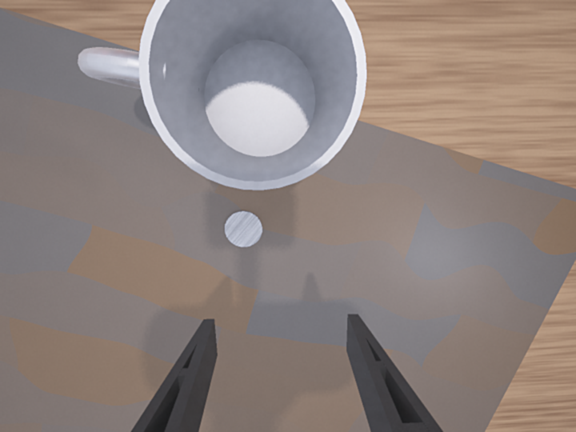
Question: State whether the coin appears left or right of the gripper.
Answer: left

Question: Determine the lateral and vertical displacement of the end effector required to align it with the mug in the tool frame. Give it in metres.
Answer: left: 0.019 m, then up: 0.102 m

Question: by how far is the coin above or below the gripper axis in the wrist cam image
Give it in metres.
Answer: up: 0.011 m

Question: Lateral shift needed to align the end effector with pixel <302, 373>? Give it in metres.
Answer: right: 0.017 m

